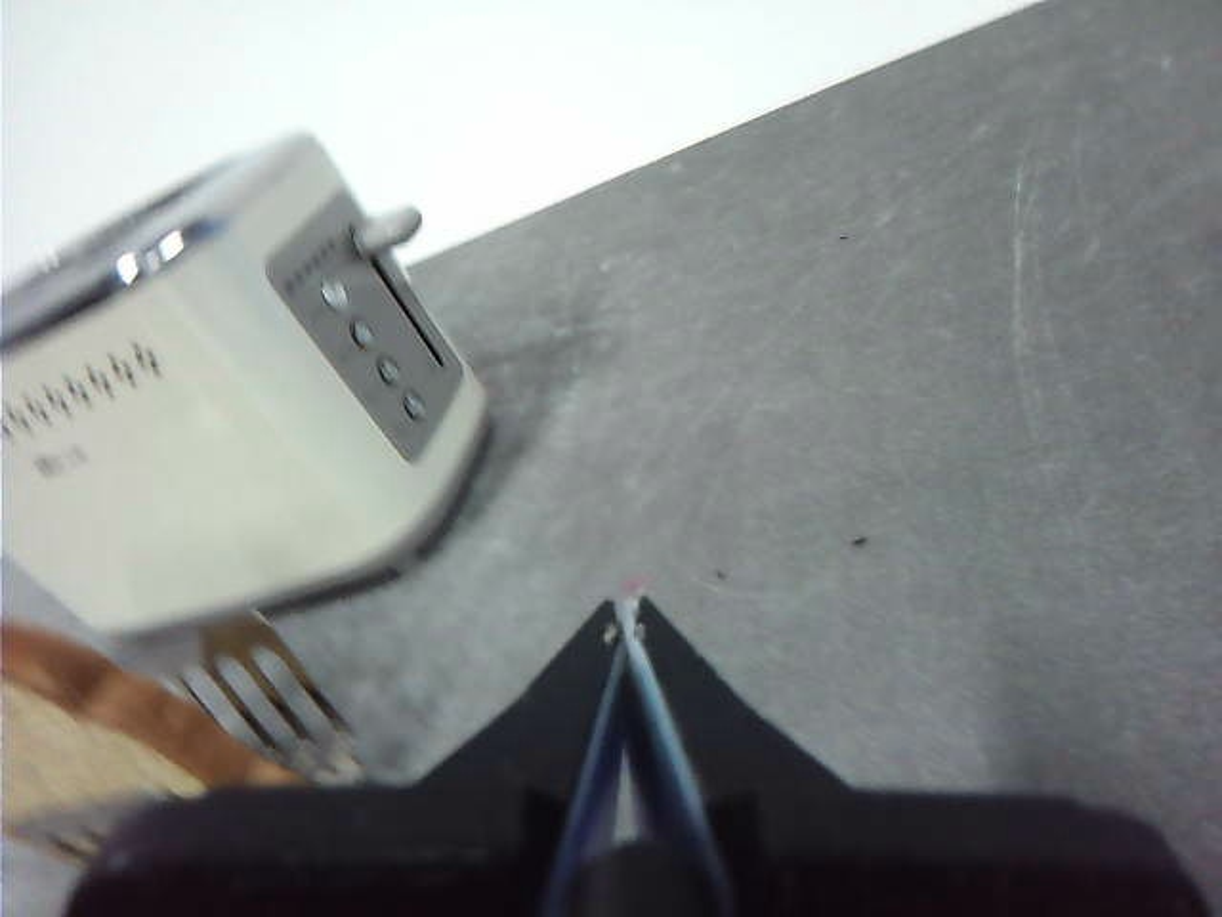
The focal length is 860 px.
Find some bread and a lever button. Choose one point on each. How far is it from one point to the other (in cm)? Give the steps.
Bread: at (75, 736), depth: about 25.6 cm
Lever button: at (396, 224), depth: about 39.3 cm
Offset in the image plane: about 19.8 cm
Depth offset = 39.3 - 25.6 = 13.7 cm
Distance = sqrt(offset in the image plane^2 + depth offset^2) = sqrt(19.8^2 + 13.7^2) = 24.1 cm
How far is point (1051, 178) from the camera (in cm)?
43.2
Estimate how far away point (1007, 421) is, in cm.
31.4
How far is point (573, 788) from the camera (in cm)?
7.9
